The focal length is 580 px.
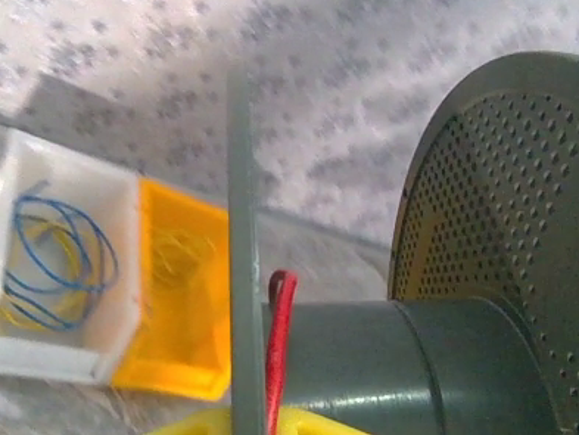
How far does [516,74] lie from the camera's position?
0.420 ft

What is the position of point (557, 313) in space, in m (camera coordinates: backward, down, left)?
(-0.116, 0.018, -0.051)

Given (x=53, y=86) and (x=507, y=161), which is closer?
(x=507, y=161)

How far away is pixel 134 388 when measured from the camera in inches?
19.13

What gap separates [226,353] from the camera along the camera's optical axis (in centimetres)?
54.4

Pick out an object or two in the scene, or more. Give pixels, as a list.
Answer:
- red cable (277, 353)

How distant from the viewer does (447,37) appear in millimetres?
578

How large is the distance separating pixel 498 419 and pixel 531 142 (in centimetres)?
5.6

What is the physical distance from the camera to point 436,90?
649mm

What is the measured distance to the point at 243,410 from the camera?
0.188ft

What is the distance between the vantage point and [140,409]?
1.667 feet

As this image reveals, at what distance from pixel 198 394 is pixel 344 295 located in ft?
1.14

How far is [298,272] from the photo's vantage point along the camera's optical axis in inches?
30.58

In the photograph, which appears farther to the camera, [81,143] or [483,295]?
[81,143]

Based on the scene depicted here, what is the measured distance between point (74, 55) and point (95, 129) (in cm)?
10.6

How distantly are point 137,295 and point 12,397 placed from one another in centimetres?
12.3

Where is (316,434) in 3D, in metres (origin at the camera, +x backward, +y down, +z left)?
(-0.081, 0.030, -0.004)

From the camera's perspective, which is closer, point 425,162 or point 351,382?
point 351,382
